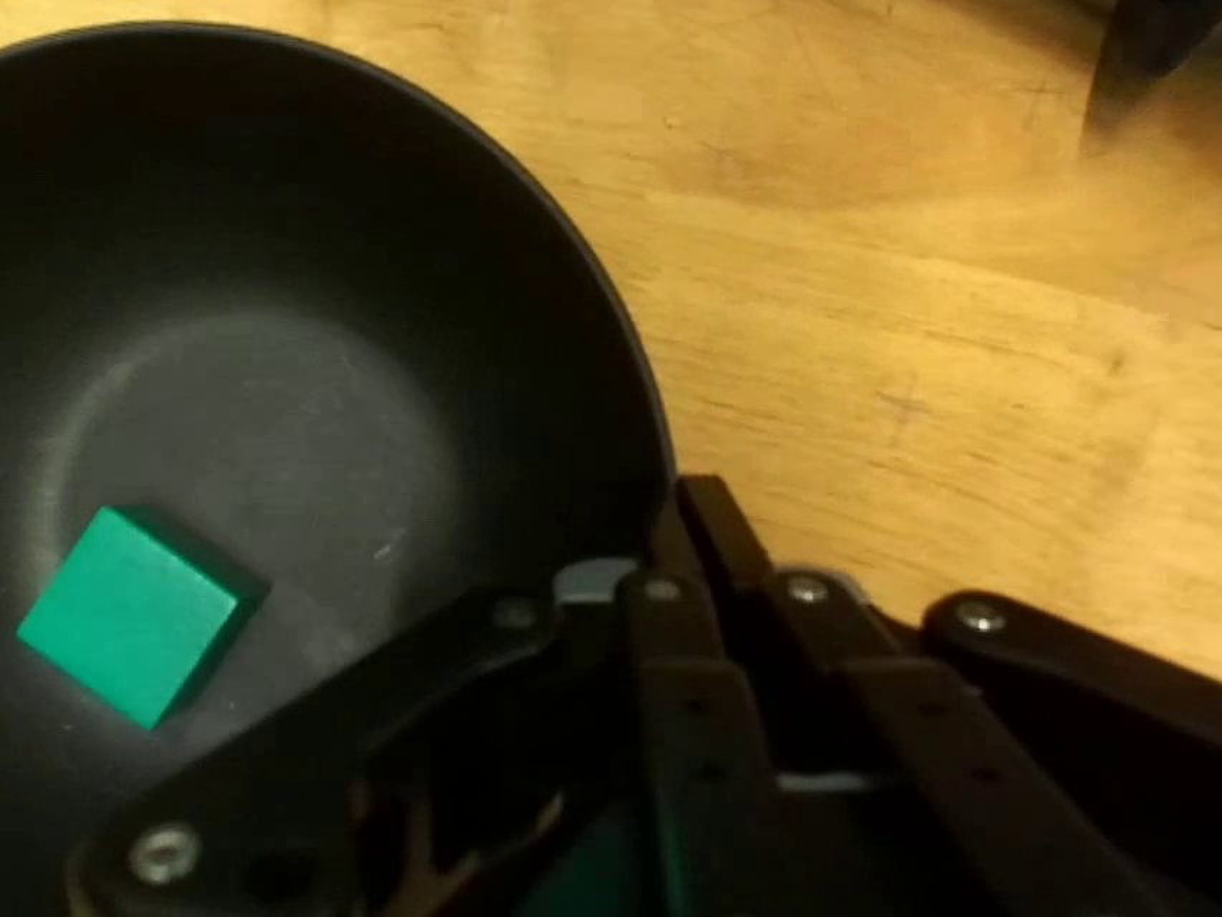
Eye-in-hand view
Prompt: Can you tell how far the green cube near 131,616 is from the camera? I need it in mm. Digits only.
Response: 206

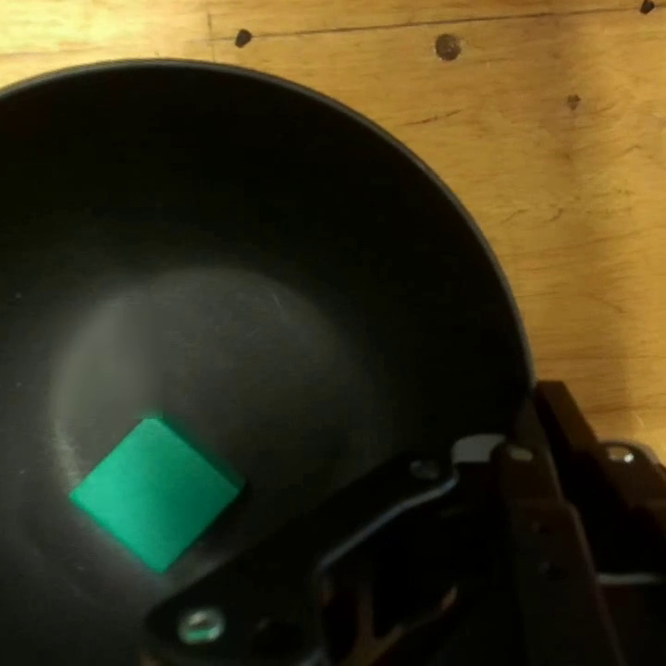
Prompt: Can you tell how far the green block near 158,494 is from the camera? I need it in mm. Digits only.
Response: 202

